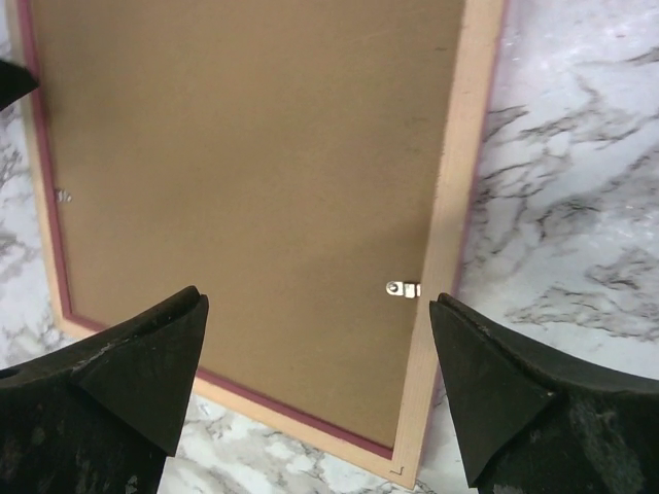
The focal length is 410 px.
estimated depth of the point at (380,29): 18.6cm
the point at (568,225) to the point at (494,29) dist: 9.0cm
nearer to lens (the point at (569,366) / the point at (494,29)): the point at (569,366)
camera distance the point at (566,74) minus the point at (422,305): -3.5cm
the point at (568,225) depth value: 18.1cm
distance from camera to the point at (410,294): 20.8cm
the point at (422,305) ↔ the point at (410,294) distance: 0.9cm
